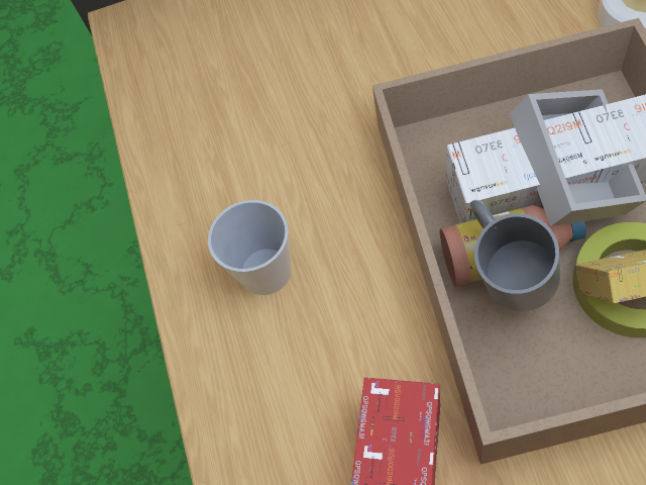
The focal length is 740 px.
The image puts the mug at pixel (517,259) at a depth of 69.9 centimetres.
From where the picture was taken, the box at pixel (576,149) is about 72.6 centimetres away.
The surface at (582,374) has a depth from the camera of 69.8 centimetres.
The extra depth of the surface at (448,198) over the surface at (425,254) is 10.8 centimetres.
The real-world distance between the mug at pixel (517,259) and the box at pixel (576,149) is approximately 13.0 centimetres.
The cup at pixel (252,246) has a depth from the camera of 80.5 centimetres.
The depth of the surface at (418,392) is 64.5 centimetres.
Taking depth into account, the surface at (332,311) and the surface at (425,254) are 12.6 centimetres apart.
